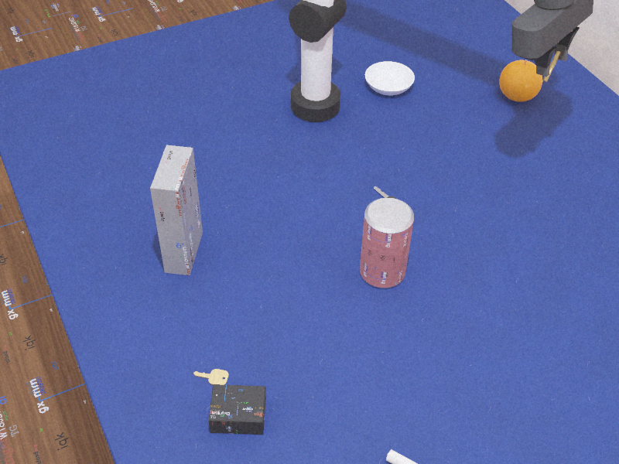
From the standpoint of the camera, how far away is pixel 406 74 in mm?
1498

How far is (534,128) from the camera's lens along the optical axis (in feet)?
4.680

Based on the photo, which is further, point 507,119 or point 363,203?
point 507,119

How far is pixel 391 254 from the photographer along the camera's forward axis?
1.126m

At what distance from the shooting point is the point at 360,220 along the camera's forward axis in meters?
1.272

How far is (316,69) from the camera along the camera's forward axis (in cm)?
136.7

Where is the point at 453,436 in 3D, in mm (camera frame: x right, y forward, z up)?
(176, 1025, -251)

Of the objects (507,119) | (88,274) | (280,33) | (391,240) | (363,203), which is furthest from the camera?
(280,33)

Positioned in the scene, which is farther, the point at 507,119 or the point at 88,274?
the point at 507,119

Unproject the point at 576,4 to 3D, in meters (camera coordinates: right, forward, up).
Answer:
(0.351, 1.101, 0.300)

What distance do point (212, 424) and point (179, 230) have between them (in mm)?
268

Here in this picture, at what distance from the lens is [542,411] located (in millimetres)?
1052

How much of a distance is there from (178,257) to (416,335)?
0.346 m

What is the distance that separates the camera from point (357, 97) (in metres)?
1.478

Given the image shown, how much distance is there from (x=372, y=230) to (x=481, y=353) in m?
0.219

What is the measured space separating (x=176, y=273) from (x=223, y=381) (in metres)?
0.197

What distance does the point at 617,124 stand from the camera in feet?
4.719
